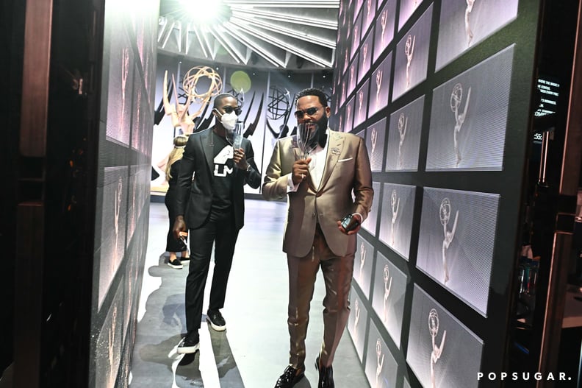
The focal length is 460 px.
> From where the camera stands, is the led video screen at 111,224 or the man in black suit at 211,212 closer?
led video screen
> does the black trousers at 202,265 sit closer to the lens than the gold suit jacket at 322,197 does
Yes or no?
No.
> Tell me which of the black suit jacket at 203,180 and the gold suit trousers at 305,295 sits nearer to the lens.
gold suit trousers
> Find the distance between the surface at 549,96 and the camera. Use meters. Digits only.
1.61
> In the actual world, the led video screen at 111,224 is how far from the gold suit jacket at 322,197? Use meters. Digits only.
1.23
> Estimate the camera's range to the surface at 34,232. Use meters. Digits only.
1.20
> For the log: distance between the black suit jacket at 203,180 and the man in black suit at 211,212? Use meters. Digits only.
0.24
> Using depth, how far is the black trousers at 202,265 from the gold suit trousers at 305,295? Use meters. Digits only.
0.86
